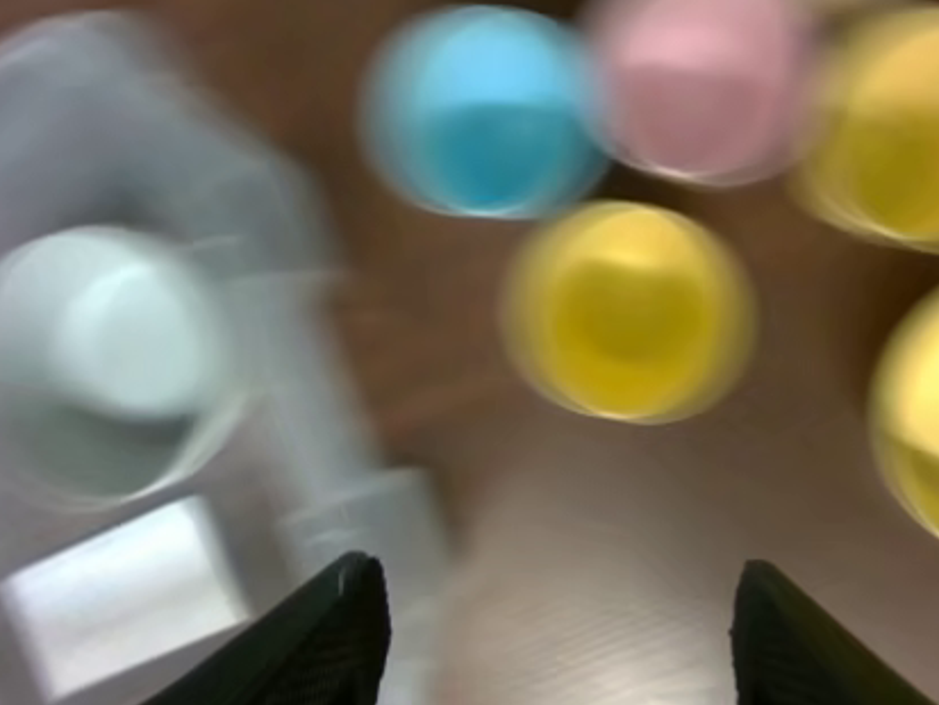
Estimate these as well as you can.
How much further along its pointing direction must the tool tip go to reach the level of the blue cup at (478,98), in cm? Roughly 23 centimetres
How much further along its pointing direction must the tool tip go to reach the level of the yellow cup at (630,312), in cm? Roughly 19 centimetres
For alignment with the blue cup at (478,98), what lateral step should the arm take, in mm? Left by 30 millimetres
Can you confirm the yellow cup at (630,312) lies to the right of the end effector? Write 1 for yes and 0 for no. 1
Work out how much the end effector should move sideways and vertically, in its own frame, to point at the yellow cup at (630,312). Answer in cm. Right by 3 centimetres, then down by 3 centimetres
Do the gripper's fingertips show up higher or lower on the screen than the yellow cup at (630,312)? Lower
